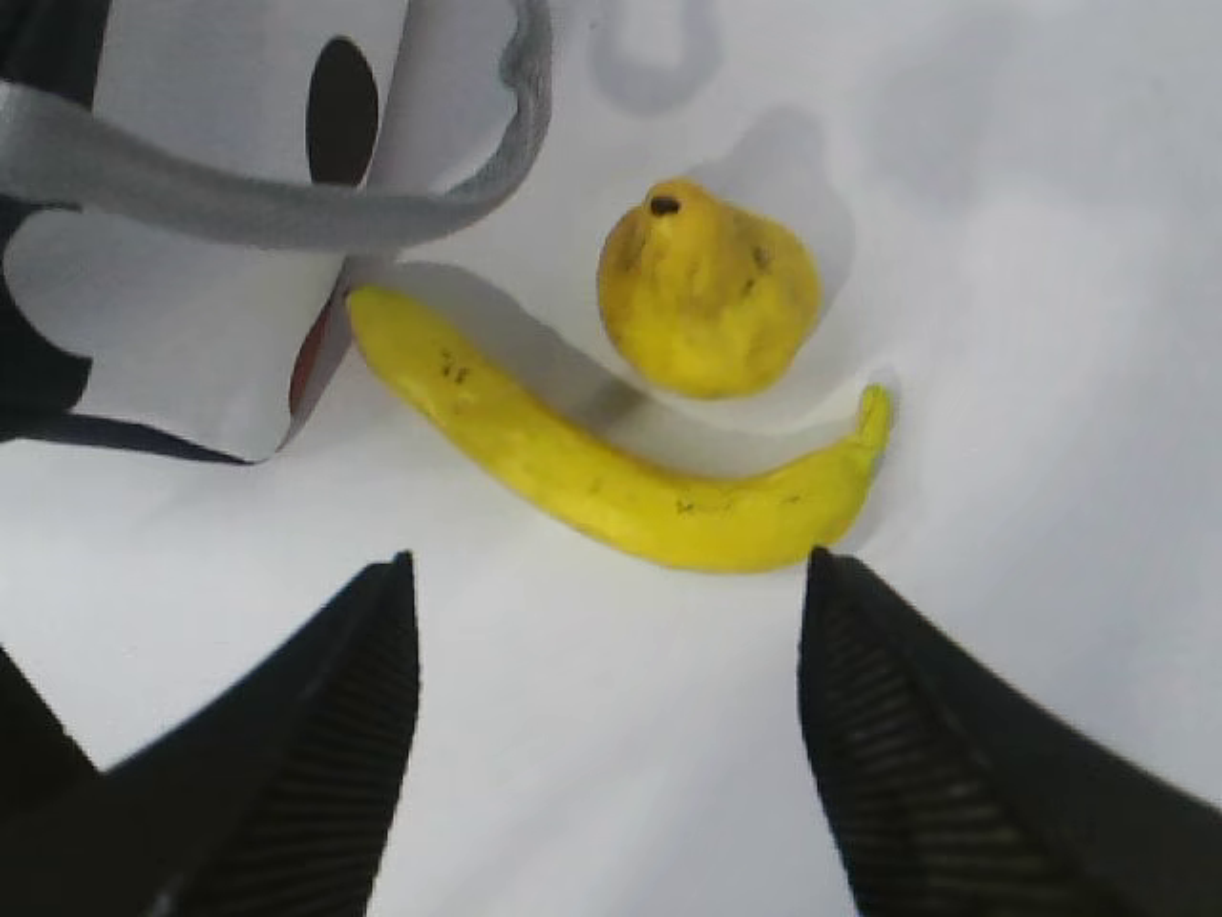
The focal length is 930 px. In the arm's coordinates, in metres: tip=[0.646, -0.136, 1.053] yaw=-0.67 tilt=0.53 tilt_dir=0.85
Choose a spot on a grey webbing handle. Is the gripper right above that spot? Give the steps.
Grey webbing handle: pixel (65, 157)
Spot straight below the gripper: (575, 554)
Offset right in the image ≈ -0.093 m
Offset up in the image ≈ 0.077 m
Image right, in the arm's axes = (cos(yaw), sin(yaw)) = (cos(-0.67), sin(-0.67)) = (0.784, -0.621)
Image up, in the arm's axes = (-sin(yaw), cos(yaw)) = (0.621, 0.784)
Move = offset right × image right + offset up × image up = -0.093 × (0.784, -0.621) + 0.077 × (0.621, 0.784) = (-0.025, 0.118) m
Goal = tip + move = (0.646, -0.136) + (-0.025, 0.118) = (0.621, -0.018) m
Distance to move = √((-0.025)² + 0.118²) = 0.121 m
Lined up (within 0.02 m)? 0.121 ≥ 0.02, so no
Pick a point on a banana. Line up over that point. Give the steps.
Banana: pixel (757, 524)
Spot straight below the gripper: (575, 554)
Offset right in the image ≈ 0.060 m
Offset up in the image ≈ 0.011 m
Image right, in the arm's axes = (cos(yaw), sin(yaw)) = (cos(-0.67), sin(-0.67)) = (0.784, -0.621)
Image up, in the arm's axes = (-sin(yaw), cos(yaw)) = (0.621, 0.784)
Move = offset right × image right + offset up × image up = 0.060 × (0.784, -0.621) + 0.011 × (0.621, 0.784) = (0.054, -0.029) m
Goal = tip + move = (0.646, -0.136) + (0.054, -0.029) = (0.700, -0.165) m
Distance to move = √(0.054² + (-0.029)²) = 0.061 m
Already lined up (within 0.02 m)? 0.061 ≥ 0.02, so no
